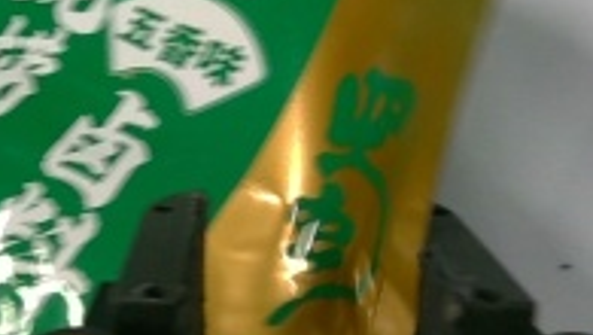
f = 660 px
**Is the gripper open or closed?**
The gripper is open, with its two dark fingers apart.

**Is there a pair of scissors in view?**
No, there are no scissors in view.

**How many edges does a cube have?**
Twelve edges

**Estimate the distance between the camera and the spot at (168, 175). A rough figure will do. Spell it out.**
Thirteen centimetres

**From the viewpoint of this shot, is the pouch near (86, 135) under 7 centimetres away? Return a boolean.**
False

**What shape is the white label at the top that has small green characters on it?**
It is shaped like a curved, open fan.

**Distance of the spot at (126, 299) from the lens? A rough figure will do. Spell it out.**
Seven centimetres

